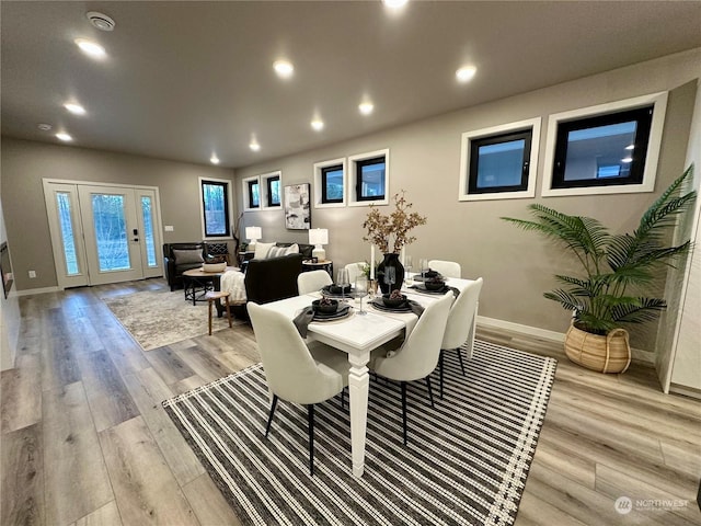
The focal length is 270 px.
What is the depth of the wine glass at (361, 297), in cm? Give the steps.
Opposite edges: (361, 275), (361, 314)
Actual span ≈ 26.4 cm
Span in pixels = 314 - 275 = 39 px
Distance = focal length * actual span / span in pixels = 270 * 26.4 / 39 = 182.8 cm
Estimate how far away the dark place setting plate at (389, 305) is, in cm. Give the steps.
Opposite edges: (368, 303), (411, 308)
Actual span ≈ 28.6 cm
Span in pixels = sqrt((411 - 368)^2 + (308 - 303)^2) = 43 px
Distance = focal length * actual span / span in pixels = 270 * 28.6 / 43 = 179.6 cm
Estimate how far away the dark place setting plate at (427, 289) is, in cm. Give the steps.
Opposite edges: (408, 288), (450, 289)
Actual span ≈ 34.3 cm
Span in pixels = sqrt((450 - 408)^2 + (289 - 288)^2) = 42 px
Distance = focal length * actual span / span in pixels = 270 * 34.3 / 42 = 220.5 cm
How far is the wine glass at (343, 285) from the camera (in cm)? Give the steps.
Opposite edges: (341, 268), (346, 299)
Actual span ≈ 22.5 cm
Span in pixels = sqrt((346 - 341)^2 + (299 - 268)^2) = 31 px
Distance = focal length * actual span / span in pixels = 270 * 22.5 / 31 = 196.0 cm
